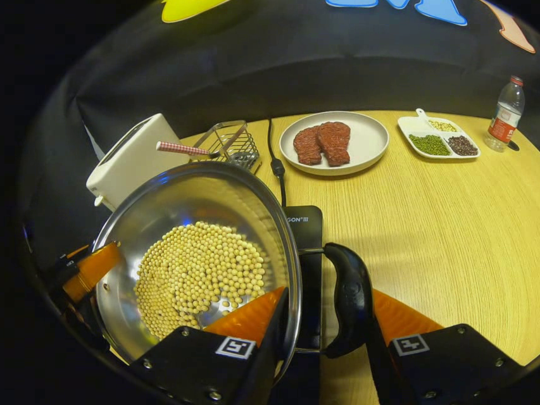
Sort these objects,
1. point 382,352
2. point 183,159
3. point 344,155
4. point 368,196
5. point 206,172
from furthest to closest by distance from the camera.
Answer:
point 183,159 > point 344,155 > point 368,196 > point 206,172 > point 382,352

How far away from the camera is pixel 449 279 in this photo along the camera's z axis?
157 millimetres

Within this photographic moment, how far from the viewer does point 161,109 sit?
0.483 meters

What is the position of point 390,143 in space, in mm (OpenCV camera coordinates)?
(231, -137, 335)

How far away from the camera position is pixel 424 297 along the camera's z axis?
6.33 inches

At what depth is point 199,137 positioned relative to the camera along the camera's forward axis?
557mm

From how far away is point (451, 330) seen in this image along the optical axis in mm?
43

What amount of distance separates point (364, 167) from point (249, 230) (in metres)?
0.214

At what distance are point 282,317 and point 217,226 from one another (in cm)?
15.0

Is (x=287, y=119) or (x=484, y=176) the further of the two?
(x=287, y=119)

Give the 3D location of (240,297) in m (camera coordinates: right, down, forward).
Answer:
(-0.033, 0.100, 0.173)

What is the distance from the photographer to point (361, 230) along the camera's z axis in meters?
0.251

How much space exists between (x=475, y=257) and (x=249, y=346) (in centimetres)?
28.8

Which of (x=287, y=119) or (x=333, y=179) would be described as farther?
(x=287, y=119)

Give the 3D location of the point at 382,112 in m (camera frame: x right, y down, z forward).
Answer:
(0.269, -0.268, 0.413)

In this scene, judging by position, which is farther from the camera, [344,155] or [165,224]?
[344,155]

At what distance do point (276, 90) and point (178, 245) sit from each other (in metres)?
0.436

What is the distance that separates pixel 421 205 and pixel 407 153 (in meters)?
0.138

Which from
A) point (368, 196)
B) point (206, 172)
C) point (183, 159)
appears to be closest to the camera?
point (206, 172)

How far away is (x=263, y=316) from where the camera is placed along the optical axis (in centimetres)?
9.8

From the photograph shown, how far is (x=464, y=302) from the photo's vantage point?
128mm

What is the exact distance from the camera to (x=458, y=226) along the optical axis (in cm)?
19.0

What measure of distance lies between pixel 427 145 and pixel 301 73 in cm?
33.2
